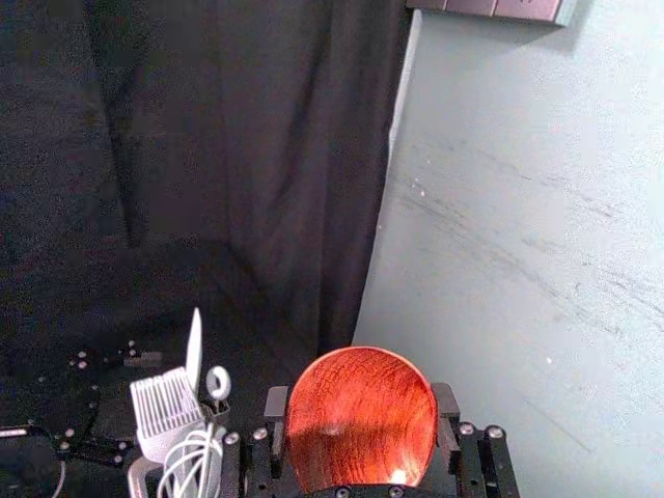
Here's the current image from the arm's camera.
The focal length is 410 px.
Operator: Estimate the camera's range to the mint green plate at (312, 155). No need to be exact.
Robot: This photo doesn't show any mint green plate.
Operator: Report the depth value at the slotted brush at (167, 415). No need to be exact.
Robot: 0.23 m
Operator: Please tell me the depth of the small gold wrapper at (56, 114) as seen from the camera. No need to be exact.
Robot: I can't answer that: there isn't a small gold wrapper in the photo.
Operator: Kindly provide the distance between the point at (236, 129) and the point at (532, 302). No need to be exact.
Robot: 0.58 m
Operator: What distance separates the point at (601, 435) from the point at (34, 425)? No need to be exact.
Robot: 0.69 m
